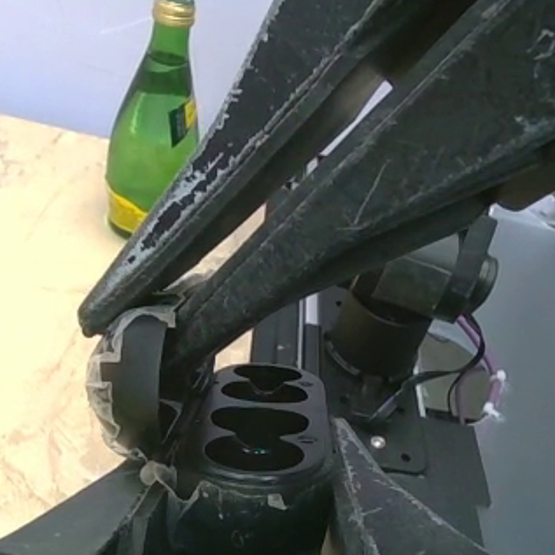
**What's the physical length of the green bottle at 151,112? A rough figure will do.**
179 mm

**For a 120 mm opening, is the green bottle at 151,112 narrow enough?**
Yes

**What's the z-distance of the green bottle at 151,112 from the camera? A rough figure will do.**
484 mm

